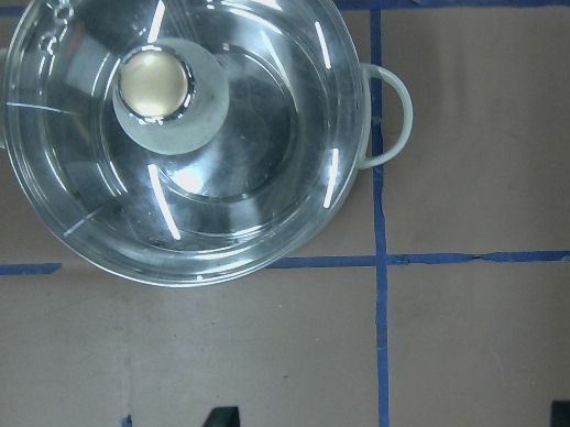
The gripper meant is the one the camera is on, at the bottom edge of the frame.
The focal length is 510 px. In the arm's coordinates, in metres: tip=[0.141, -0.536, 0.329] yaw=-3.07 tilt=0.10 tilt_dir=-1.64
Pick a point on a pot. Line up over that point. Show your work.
Pot: pixel (187, 115)
Going straight down, the gripper lands at: (364, 292)
Error right in the image ≈ -0.103 m
Error up in the image ≈ 0.127 m
Image right, in the arm's axes = (cos(yaw), sin(yaw)) = (cos(-3.07), sin(-3.07)) = (-0.997, -0.072)
Image up, in the arm's axes = (-sin(yaw), cos(yaw)) = (0.072, -0.997)
Move = error right · image right + error up · image up = -0.103 · (-0.997, -0.072) + 0.127 · (0.072, -0.997) = (0.112, -0.119) m
New position = tip + move = (0.141, -0.536) + (0.112, -0.119) = (0.253, -0.655) m
Distance to move = √(0.112² + (-0.119)²) = 0.163 m
Lined up before moving (within 0.02 m)? 0.163 ≥ 0.02, so no
